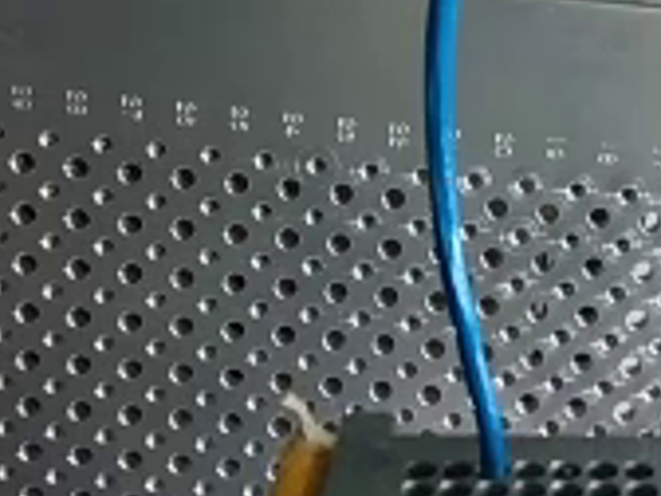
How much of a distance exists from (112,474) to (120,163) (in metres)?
0.130

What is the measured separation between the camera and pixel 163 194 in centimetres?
46.9

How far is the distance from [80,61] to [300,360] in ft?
0.456

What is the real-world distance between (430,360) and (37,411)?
0.161 metres

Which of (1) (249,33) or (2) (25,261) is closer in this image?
(1) (249,33)

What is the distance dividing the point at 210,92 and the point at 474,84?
98mm

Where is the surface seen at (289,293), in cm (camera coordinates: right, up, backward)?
(-1.6, -1.8, -47.5)

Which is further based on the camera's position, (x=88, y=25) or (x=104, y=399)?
(x=104, y=399)

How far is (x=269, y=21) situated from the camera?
446 millimetres

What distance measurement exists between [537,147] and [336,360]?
4.60 inches

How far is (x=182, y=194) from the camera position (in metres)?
0.468

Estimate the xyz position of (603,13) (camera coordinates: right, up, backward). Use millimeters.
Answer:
(99, 86, -427)

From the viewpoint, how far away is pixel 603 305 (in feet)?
1.494

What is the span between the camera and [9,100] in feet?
1.534

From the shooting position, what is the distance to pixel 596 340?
18.11 inches

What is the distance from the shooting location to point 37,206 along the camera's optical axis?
0.477 meters

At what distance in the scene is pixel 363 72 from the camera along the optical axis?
0.446 m

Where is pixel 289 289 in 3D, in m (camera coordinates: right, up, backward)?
(-0.016, -0.016, -0.477)

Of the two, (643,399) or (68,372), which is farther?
(68,372)

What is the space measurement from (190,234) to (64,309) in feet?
0.191

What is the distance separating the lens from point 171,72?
1.497ft
